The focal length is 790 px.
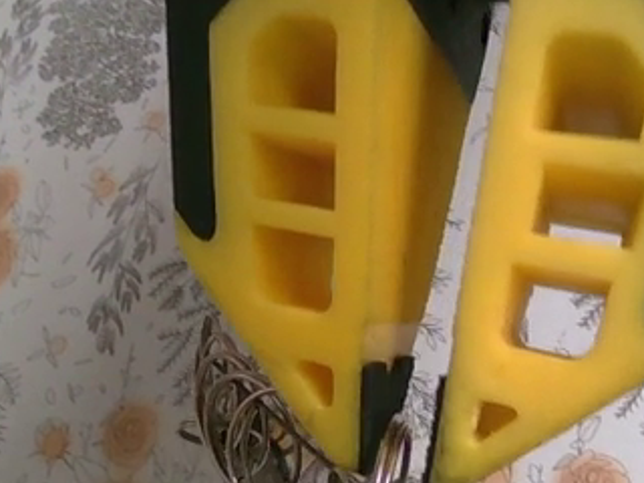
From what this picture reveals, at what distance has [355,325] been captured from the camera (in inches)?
3.58

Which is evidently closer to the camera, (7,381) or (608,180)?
(608,180)

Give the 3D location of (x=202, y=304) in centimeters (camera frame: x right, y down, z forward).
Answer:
(-5.7, 3.0, 37.6)

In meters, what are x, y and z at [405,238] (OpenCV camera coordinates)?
(0.011, 0.000, 0.101)

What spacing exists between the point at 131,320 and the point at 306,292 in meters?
0.299

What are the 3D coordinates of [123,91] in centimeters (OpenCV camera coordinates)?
(-11.3, -8.6, 45.8)

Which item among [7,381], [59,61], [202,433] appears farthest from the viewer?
[59,61]

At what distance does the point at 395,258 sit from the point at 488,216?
18 mm

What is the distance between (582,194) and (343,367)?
0.034m

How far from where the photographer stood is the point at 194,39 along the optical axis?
9.0 cm

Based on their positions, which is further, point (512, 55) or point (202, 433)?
point (202, 433)

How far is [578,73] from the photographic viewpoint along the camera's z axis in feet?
0.270

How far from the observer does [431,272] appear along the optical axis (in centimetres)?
11.7

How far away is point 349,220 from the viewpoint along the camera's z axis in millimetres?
88

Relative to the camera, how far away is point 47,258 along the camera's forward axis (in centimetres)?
41.4

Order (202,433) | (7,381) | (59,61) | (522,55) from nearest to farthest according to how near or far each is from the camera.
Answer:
1. (522,55)
2. (202,433)
3. (7,381)
4. (59,61)

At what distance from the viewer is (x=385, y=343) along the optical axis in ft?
0.323

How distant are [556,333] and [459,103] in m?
0.226

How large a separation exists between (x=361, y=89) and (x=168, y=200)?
33.8 centimetres

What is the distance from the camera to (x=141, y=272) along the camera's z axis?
0.394 metres

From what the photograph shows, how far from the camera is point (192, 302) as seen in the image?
0.378m

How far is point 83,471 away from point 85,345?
0.062m
